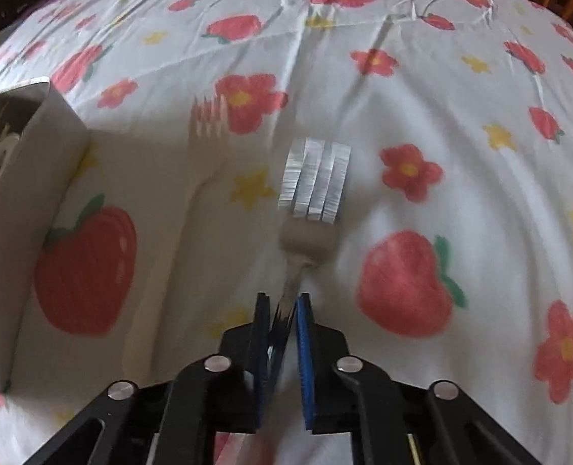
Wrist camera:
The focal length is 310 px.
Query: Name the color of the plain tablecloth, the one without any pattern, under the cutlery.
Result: It's white, but patterned, not plain.
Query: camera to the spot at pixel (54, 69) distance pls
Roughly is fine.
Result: 24 cm.
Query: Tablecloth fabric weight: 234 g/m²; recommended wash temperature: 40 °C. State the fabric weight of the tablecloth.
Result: 234 g/m²
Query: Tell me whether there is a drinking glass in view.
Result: No, there isn't.
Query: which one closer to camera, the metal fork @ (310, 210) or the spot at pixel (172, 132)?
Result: The metal fork @ (310, 210).
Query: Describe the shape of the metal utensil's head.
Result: It is a roughly rectangular head split into long, narrow parallel tines.
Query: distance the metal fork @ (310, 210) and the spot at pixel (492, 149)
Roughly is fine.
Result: 12 cm.
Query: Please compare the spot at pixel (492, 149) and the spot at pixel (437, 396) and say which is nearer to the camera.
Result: The spot at pixel (437, 396).
